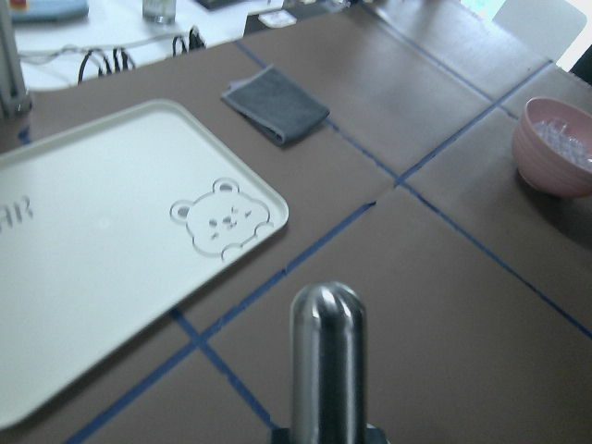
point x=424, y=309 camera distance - 52.7 centimetres.
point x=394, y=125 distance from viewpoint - 76.3 centimetres.
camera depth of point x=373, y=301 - 51.6 centimetres.
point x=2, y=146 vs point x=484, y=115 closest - Point x=2, y=146.
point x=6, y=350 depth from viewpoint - 37.7 centimetres.
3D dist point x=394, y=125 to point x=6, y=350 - 64.5 centimetres.
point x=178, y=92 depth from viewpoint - 66.2 centimetres.
